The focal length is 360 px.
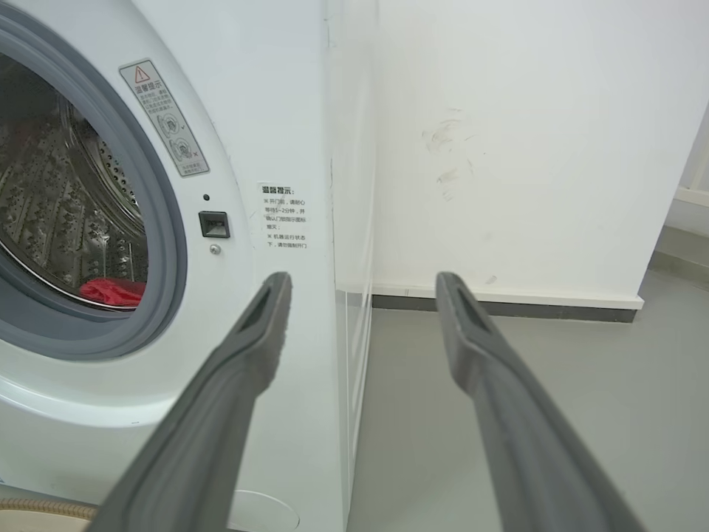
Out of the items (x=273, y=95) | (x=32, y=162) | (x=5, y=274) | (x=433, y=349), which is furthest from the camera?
(x=433, y=349)

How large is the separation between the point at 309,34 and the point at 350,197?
0.516 feet

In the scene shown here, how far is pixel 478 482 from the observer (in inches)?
22.45

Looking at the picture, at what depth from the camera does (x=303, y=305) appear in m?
0.296

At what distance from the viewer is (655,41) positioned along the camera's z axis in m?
0.654

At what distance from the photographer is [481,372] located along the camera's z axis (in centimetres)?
8.1

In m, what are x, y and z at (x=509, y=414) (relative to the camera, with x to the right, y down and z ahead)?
(0.030, 0.029, 0.070)

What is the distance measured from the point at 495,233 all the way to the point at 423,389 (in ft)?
1.326

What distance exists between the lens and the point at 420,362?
32.52 inches

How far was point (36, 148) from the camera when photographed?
59.7 centimetres

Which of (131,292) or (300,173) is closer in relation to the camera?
(300,173)

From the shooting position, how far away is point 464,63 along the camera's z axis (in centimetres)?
72.5

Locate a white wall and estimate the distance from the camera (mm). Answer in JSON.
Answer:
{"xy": [537, 148], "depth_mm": 773}

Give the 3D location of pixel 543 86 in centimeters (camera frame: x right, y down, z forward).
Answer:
(38.2, -36.5, 72.0)

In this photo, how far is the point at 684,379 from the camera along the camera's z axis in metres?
0.748

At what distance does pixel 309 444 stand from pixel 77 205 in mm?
618

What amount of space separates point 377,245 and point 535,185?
1.279 feet

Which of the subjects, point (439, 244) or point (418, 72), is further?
point (439, 244)
